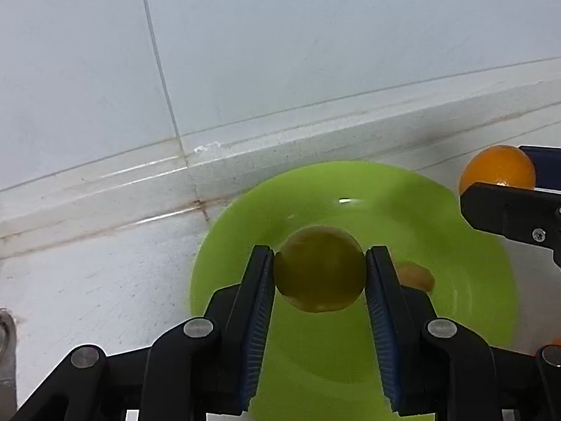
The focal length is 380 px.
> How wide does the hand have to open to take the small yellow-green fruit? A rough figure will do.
Edge to edge, the small yellow-green fruit spans 3 cm.
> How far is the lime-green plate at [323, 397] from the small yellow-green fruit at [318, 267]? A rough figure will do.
Measured in 3D, the distance from the lime-green plate to the small yellow-green fruit is 13 cm.
